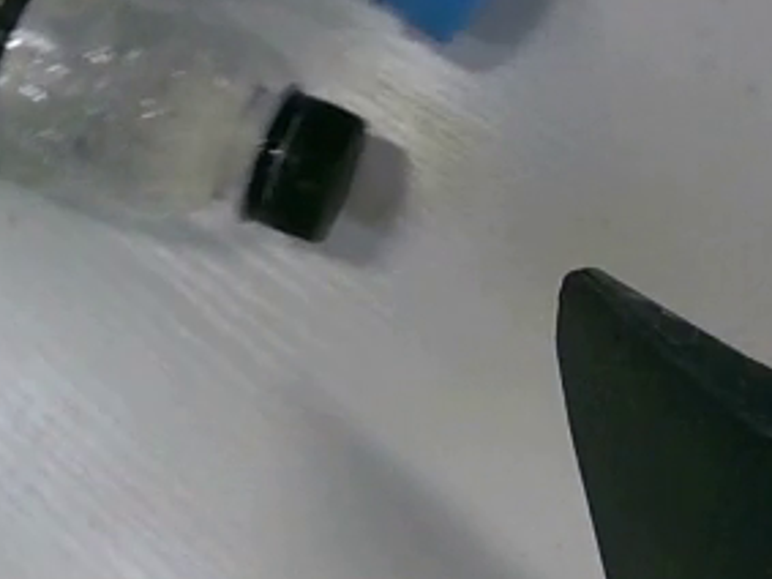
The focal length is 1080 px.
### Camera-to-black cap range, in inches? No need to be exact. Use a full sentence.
Seen from the camera, the black cap lies at a depth of 9 in.

